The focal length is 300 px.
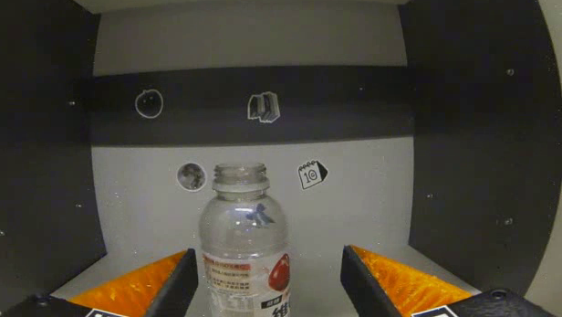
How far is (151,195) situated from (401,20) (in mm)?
459

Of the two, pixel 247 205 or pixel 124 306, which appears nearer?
pixel 124 306

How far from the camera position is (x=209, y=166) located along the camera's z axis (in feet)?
1.19

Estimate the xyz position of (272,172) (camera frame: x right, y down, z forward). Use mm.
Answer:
(-11, 20, 374)

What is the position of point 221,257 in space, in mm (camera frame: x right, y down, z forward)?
(-36, 70, 169)

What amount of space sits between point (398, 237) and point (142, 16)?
52.1 cm

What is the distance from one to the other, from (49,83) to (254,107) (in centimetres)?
25.6

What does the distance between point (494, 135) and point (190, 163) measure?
348 millimetres

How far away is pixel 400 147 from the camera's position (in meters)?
0.39

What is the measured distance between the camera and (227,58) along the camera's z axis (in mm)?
349

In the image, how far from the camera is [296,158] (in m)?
0.38

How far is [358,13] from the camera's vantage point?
36.1 cm

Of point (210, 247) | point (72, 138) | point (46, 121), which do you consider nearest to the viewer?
point (210, 247)

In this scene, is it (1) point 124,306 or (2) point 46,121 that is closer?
(1) point 124,306

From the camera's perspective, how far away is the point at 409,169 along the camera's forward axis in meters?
0.40

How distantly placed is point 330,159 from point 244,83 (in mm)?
158

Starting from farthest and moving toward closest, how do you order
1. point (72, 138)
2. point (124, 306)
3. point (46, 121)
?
point (72, 138) > point (46, 121) > point (124, 306)

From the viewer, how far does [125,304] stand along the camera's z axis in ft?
0.31

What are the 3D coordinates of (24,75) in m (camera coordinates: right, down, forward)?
(-0.254, -0.083, 0.192)

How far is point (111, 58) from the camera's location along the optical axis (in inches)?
12.90

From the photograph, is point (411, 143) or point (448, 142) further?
point (411, 143)

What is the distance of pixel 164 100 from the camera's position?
1.131 ft

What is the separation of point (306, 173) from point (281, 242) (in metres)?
0.21
